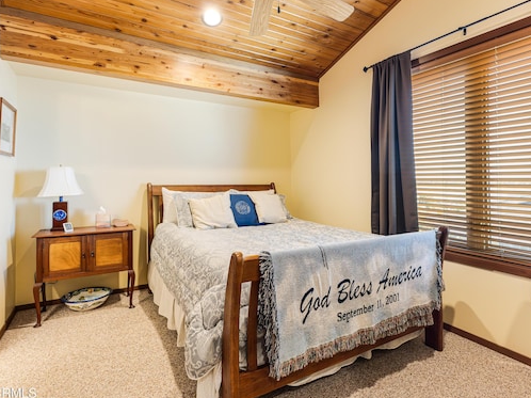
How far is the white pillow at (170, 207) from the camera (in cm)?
335.5
